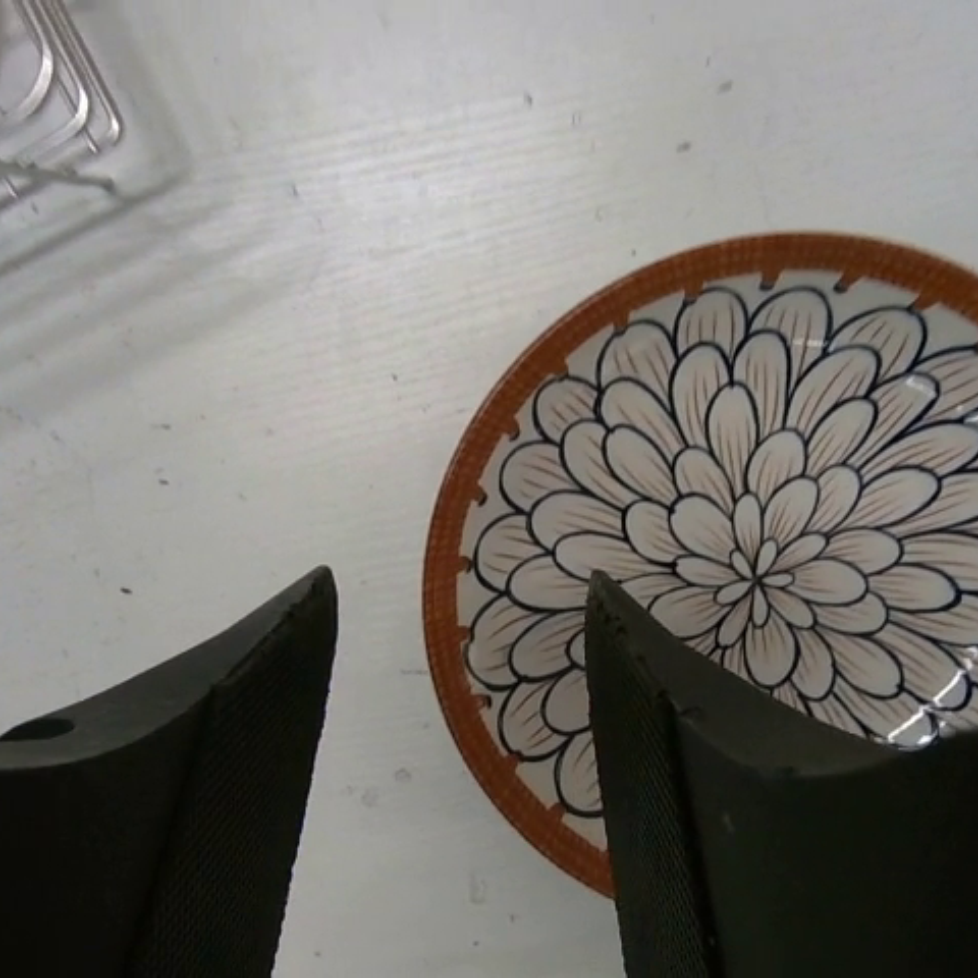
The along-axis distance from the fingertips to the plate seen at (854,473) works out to 8.7 cm.
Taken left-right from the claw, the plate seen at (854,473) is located 12.2 cm right.
